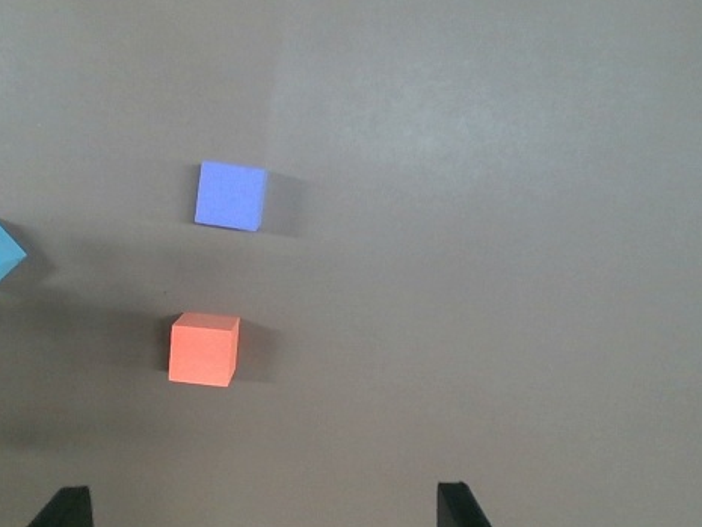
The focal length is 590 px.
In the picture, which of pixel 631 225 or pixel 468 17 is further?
pixel 631 225

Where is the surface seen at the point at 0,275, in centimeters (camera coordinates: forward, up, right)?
(59.7, -1.3, -37.6)

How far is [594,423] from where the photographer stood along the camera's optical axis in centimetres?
68.3

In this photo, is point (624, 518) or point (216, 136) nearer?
point (216, 136)

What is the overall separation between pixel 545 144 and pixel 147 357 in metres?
0.49

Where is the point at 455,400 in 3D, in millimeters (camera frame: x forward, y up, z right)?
(671, -157, 117)

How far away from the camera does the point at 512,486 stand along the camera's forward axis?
692mm

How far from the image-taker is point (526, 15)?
606 mm

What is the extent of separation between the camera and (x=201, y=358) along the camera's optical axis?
0.59 metres

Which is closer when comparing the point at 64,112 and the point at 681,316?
the point at 64,112

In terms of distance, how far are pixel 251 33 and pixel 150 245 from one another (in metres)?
0.25

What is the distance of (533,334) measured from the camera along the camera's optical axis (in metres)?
0.66

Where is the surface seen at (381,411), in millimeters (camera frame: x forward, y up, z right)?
(669, -170, 34)

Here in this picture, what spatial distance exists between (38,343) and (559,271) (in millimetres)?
588

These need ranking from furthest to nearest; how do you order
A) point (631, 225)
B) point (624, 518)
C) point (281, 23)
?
point (624, 518)
point (631, 225)
point (281, 23)

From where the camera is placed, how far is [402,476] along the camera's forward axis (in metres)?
0.68

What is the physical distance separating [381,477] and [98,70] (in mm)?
550

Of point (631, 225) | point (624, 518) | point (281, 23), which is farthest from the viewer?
point (624, 518)

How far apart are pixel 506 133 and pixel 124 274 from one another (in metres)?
0.44

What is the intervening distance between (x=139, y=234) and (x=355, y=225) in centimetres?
23.5

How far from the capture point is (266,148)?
61.5 centimetres

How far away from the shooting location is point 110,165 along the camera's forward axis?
610 mm

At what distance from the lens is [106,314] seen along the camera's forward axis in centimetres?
63.6
